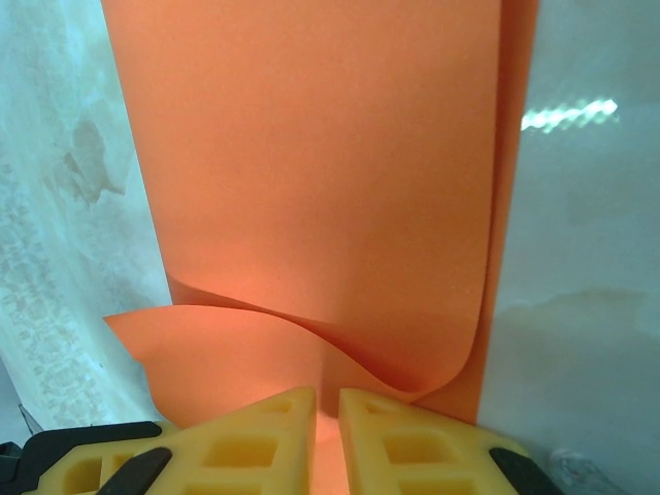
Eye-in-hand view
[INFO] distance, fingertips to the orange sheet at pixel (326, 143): 5.9 centimeters
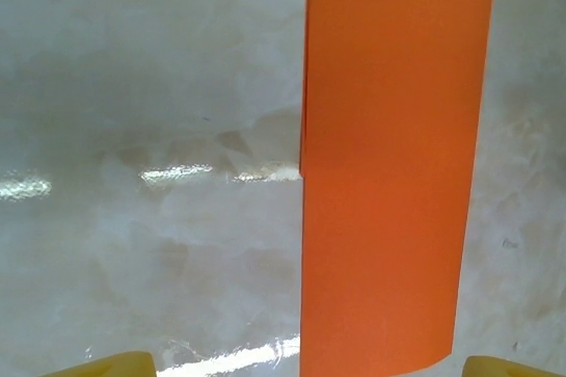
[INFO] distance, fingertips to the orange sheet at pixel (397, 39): 15.8 centimeters
